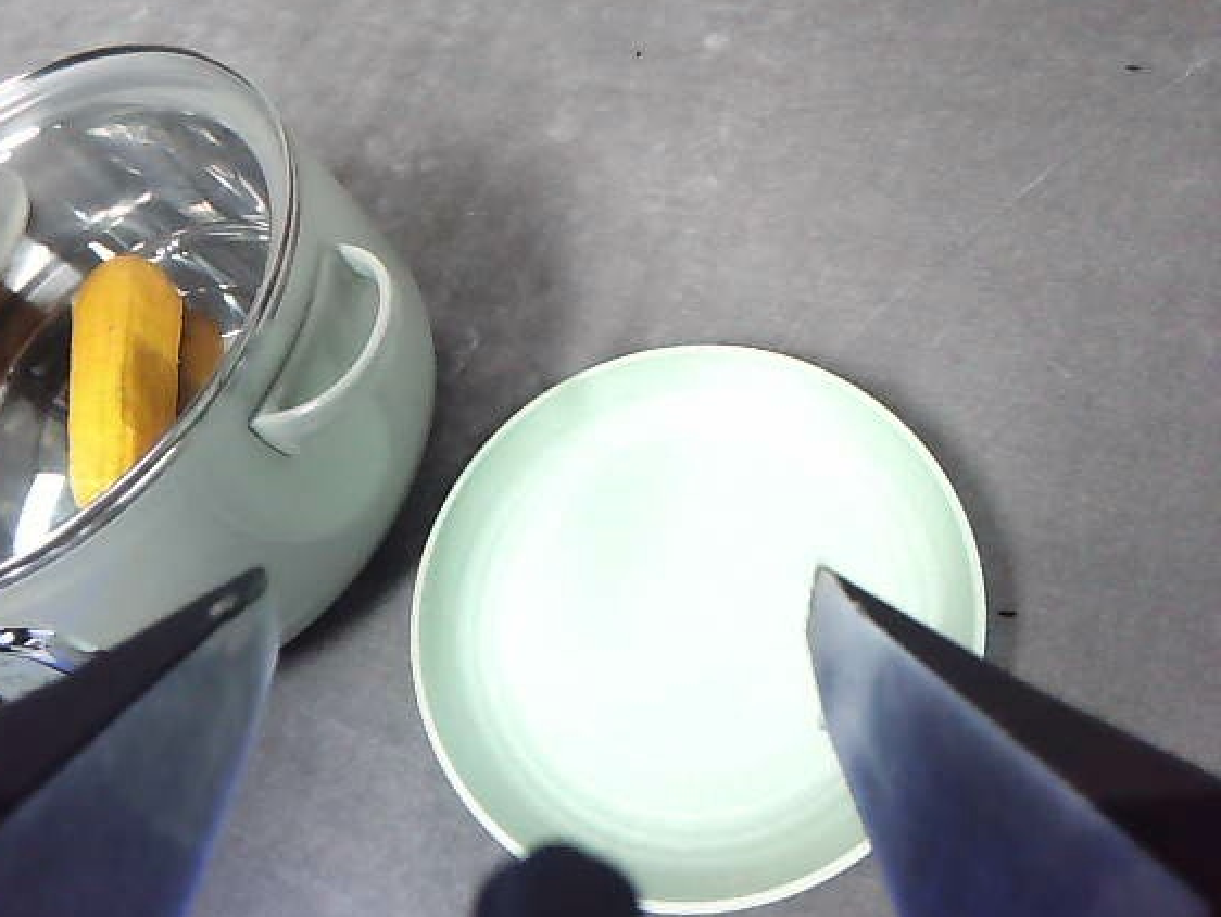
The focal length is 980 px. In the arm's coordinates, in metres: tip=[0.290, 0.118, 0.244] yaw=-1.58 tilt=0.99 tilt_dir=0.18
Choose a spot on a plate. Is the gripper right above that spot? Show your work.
Plate: at (615, 683)
Going straight down, the gripper lands at: (727, 865)
Error right in the picture ≈ -0.035 m
Error up in the picture ≈ 0.062 m
Picture right, in the arm's axes = (cos(yaw), sin(yaw)) = (cos(-1.58), sin(-1.58)) = (-0.009, -1.000)
Picture up, in the arm's axes = (-sin(yaw), cos(yaw)) = (1.000, -0.009)
Move = error right * picture right + error up * picture up = -0.035 * (-0.009, -1.000) + 0.062 * (1.000, -0.009) = (0.062, 0.034) m
Target = tip + move = (0.290, 0.118) + (0.062, 0.034) = (0.352, 0.152) m
Length of the move = sqrt(0.062^2 + 0.034^2) = 0.071 m
Lined up (within 0.02 m)? 0.071 >= 0.02, so no
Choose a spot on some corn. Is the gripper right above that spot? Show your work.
Corn: at (127, 309)
Going straight down, the gripper lands at: (727, 865)
Error right in the picture ≈ -0.222 m
Error up in the picture ≈ 0.208 m
Picture right, in the arm's axes = (cos(yaw), sin(yaw)) = (cos(-1.58), sin(-1.58)) = (-0.009, -1.000)
Picture up, in the arm's axes = (-sin(yaw), cos(yaw)) = (1.000, -0.009)
Move = error right * picture right + error up * picture up = -0.222 * (-0.009, -1.000) + 0.208 * (1.000, -0.009) = (0.210, 0.220) m
Target = tip + move = (0.290, 0.118) + (0.210, 0.220) = (0.500, 0.338) m
Length of the move = sqrt(0.210^2 + 0.220^2) = 0.304 m
Lined up (within 0.02 m)? 0.304 >= 0.02, so no
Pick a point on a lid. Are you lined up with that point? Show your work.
Lid: at (146, 155)
Going straight down, the gripper lands at: (727, 865)
Error right in the picture ≈ -0.220 m
Error up in the picture ≈ 0.281 m
Picture right, in the arm's axes = (cos(yaw), sin(yaw)) = (cos(-1.58), sin(-1.58)) = (-0.009, -1.000)
Picture up, in the arm's axes = (-sin(yaw), cos(yaw)) = (1.000, -0.009)
Move = error right * picture right + error up * picture up = -0.220 * (-0.009, -1.000) + 0.281 * (1.000, -0.009) = (0.283, 0.217) m
Target = tip + move = (0.290, 0.118) + (0.283, 0.217) = (0.573, 0.335) m
Length of the move = sqrt(0.283^2 + 0.217^2) = 0.357 m
Lined up (within 0.02 m)? 0.357 >= 0.02, so no
